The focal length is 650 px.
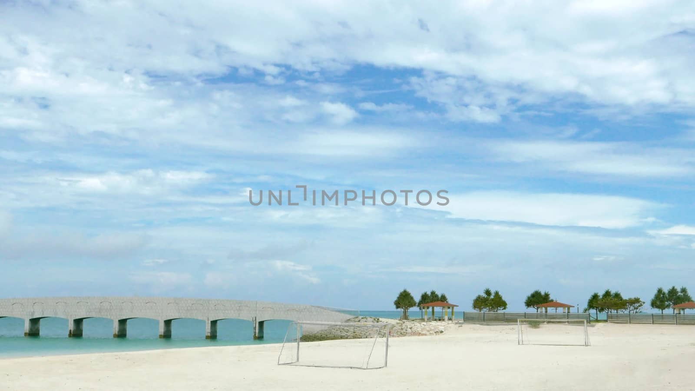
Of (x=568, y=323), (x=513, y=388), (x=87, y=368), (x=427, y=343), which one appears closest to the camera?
(x=513, y=388)

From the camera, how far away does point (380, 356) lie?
104 ft

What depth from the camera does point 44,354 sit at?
2063 inches

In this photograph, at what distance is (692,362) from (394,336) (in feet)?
126

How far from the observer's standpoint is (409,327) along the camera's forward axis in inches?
2453

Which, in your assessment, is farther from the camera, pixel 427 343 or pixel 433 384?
pixel 427 343

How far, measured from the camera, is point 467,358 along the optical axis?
28.7 meters

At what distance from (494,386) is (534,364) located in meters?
6.83

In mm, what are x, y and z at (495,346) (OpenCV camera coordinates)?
(8285, 8431, 36375)

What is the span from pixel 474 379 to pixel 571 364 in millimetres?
6017

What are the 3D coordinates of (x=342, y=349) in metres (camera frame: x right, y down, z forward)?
(-0.28, 8.71, 36.84)

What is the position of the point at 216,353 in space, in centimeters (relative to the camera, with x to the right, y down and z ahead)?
(-641, 772, 3177)

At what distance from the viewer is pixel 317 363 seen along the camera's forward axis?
2714 cm

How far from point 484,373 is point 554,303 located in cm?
4535

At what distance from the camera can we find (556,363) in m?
25.3

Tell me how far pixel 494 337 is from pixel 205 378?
93.5 feet

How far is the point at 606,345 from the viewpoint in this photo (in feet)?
119

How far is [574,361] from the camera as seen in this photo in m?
26.1

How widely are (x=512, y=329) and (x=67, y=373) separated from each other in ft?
133

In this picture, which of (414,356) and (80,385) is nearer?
(80,385)

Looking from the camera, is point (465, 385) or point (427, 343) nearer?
point (465, 385)

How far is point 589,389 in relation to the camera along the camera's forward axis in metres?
18.1

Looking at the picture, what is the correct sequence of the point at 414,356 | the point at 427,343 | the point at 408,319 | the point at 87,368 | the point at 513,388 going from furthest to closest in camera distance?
the point at 408,319 > the point at 427,343 > the point at 414,356 > the point at 87,368 > the point at 513,388
